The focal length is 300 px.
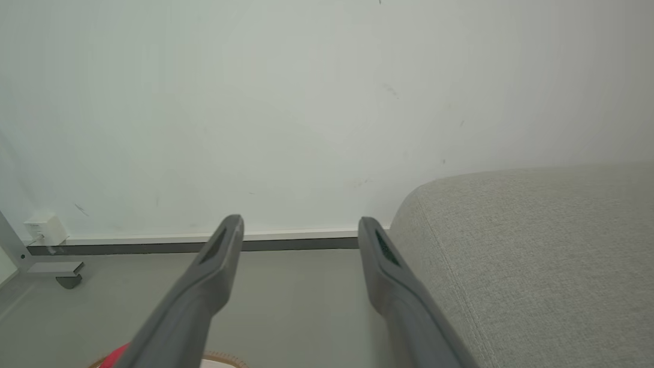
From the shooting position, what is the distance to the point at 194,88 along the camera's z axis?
65.8cm

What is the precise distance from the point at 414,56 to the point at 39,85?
2.878 feet

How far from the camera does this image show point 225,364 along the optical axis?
418mm

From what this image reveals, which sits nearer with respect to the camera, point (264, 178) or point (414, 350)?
point (414, 350)

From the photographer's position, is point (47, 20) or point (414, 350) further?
point (47, 20)

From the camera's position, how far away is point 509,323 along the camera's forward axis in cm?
24.6

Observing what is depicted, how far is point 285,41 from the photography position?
613 millimetres

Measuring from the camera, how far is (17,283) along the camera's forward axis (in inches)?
28.70

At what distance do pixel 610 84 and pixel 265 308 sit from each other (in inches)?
35.02

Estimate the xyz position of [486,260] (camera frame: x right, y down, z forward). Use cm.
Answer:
(16.4, 7.9, 30.8)

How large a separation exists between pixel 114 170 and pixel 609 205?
998 mm

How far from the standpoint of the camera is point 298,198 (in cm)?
78.2

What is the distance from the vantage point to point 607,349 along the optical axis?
20.4 cm

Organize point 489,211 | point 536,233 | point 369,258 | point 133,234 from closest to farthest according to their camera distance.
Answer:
point 369,258, point 536,233, point 489,211, point 133,234

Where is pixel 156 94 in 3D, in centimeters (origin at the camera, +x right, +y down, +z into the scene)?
(-39.7, -21.0, 66.5)

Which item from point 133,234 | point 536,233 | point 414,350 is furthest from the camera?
point 133,234

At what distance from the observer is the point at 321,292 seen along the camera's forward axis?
0.715 metres

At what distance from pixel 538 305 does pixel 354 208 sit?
0.555 m

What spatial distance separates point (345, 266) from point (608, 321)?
0.606m

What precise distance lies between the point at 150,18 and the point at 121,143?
318 mm

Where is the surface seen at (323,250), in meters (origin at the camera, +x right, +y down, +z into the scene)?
(-0.012, 0.195, 0.854)

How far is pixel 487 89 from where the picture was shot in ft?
2.111

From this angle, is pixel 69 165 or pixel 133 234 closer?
pixel 69 165
